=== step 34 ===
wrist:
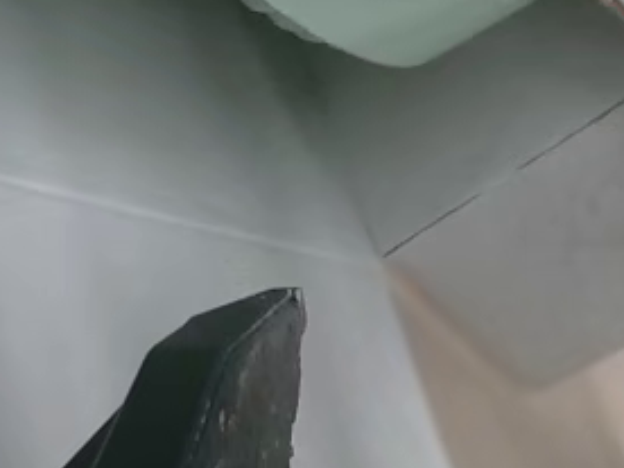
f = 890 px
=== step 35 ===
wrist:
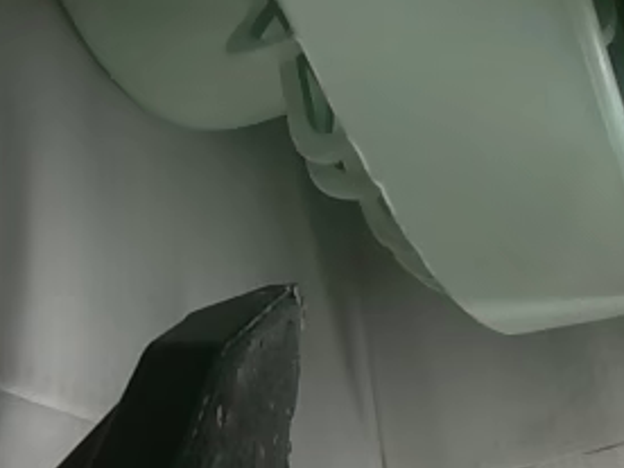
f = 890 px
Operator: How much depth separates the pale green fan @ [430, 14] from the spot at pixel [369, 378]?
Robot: approx. 0.114 m
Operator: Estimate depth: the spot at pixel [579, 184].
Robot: approx. 0.080 m
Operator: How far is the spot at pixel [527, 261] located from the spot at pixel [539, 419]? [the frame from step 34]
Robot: approx. 0.058 m
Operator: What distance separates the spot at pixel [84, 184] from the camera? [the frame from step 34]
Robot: approx. 0.151 m
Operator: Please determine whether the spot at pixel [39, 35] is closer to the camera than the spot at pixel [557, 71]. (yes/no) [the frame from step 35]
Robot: no
